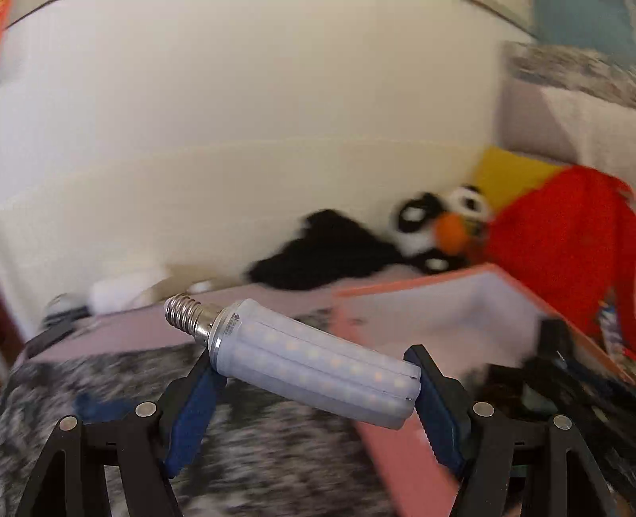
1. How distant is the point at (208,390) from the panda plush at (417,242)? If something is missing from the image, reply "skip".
26.1 inches
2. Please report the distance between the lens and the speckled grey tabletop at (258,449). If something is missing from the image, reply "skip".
10.7 inches
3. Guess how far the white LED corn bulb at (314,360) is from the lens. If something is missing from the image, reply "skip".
3.5 inches
